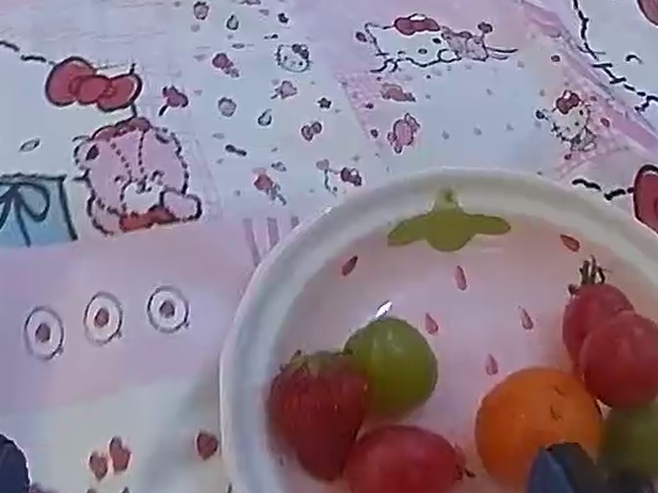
### Before the grasp: does the strawberry fit within a 1 cm grip aperture? Return a boolean.
false

### Which is nearer to us in this shot, the orange or the patterned bedspread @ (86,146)?
The nearer one is the orange.

### Distance, the strawberry @ (315,410) to the patterned bedspread in cm? No need to be exact.
My estimate is 14 cm.

